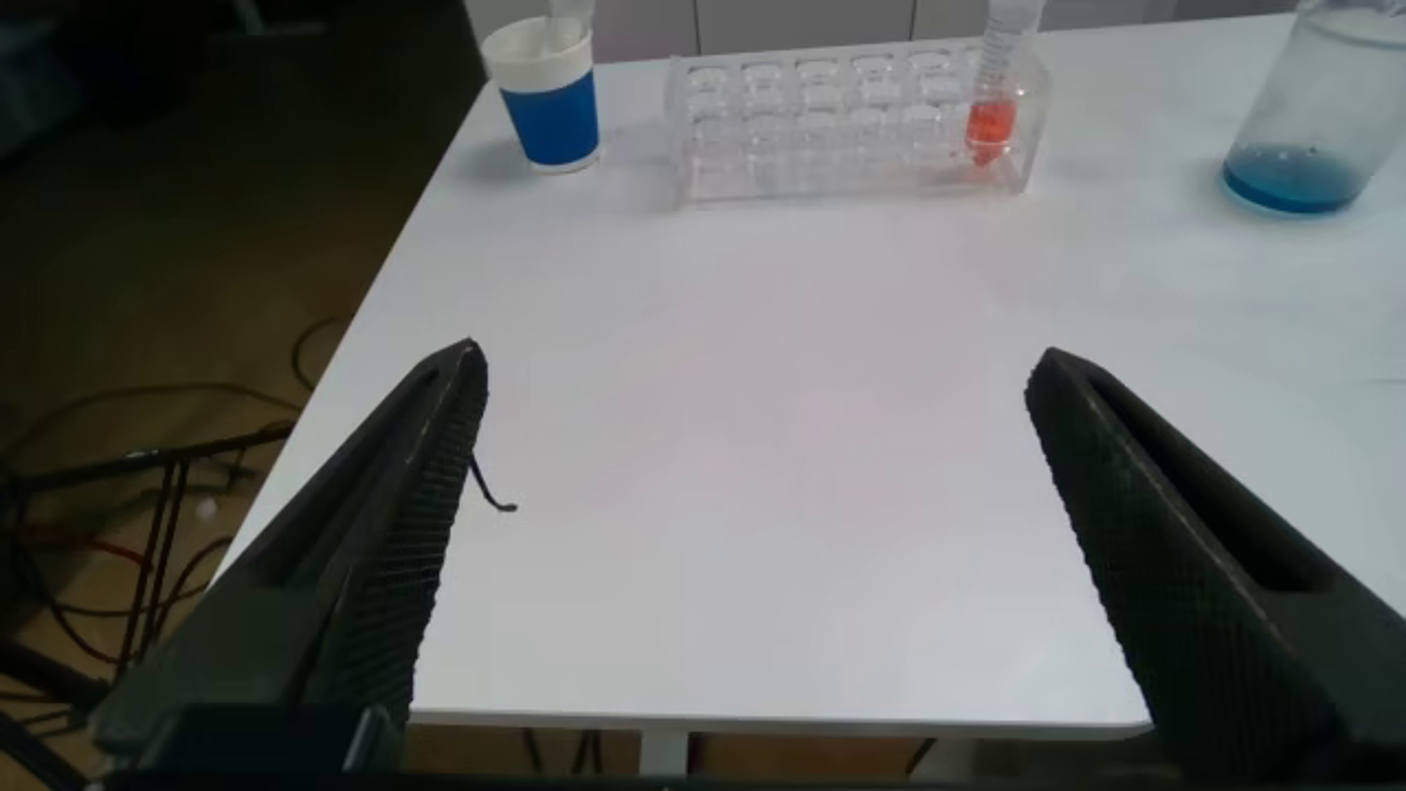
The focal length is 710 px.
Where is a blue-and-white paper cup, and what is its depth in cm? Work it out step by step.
Position in the image: (539, 47)
Opposite edges: (504, 99), (593, 91)
Span in pixels = √((593 - 504)² + (99 - 91)²) = 89 px
True span ≈ 6.3 cm
Distance from the camera = focal length · true span / span in pixels = 710 · 6.3 / 89 = 50.3 cm
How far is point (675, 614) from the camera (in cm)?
30.5
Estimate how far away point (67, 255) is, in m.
2.010
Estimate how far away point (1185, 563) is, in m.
0.081
